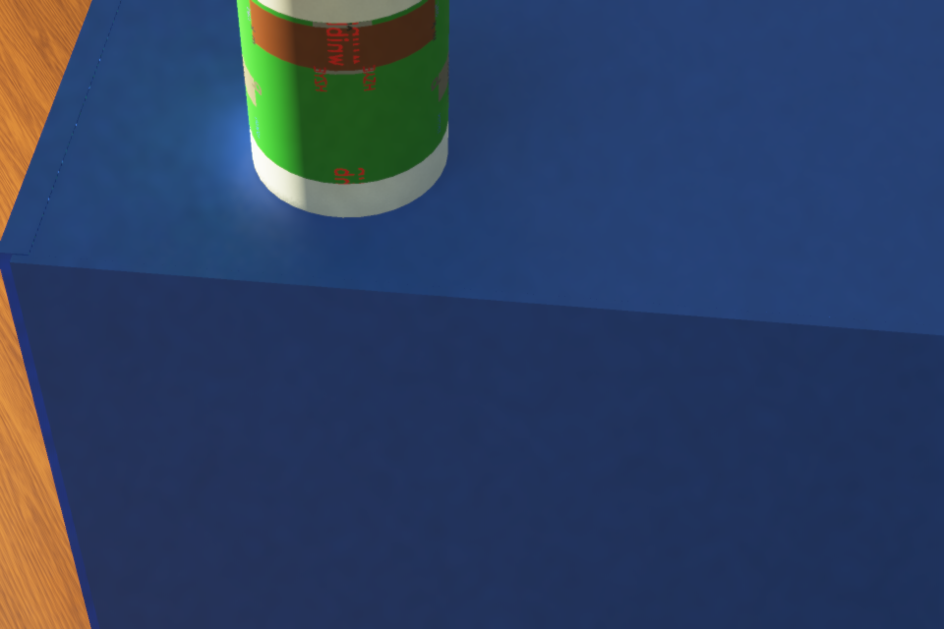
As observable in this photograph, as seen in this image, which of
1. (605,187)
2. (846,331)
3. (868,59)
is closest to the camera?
(846,331)

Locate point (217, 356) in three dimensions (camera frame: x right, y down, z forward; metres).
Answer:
(-0.084, 0.014, 0.606)

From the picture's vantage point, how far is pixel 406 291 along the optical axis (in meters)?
0.575

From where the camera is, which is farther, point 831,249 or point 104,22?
point 104,22

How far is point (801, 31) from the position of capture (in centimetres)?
66.6

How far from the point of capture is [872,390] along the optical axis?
0.588 meters

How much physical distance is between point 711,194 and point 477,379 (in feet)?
0.327

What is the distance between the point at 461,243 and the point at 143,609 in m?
0.232

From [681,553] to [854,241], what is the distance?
5.48 inches

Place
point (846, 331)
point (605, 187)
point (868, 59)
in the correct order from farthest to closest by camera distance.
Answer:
point (868, 59), point (605, 187), point (846, 331)

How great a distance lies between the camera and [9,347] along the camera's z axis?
1.217 metres

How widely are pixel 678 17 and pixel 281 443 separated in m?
0.213

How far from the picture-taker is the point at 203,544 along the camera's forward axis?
68.7cm

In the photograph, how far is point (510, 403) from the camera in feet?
1.999

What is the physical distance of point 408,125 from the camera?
1.893ft

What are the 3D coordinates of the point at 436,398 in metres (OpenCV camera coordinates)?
(-0.012, 0.028, 0.611)

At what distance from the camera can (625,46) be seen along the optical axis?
65.9 cm

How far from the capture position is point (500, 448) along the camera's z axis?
2.059ft

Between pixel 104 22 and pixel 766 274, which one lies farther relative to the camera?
pixel 104 22

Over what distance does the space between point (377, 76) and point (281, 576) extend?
0.228 m

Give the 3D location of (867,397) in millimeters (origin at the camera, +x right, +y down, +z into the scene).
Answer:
(128, 27, 590)

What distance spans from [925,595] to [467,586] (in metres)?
0.169

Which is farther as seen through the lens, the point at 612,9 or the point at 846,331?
the point at 612,9
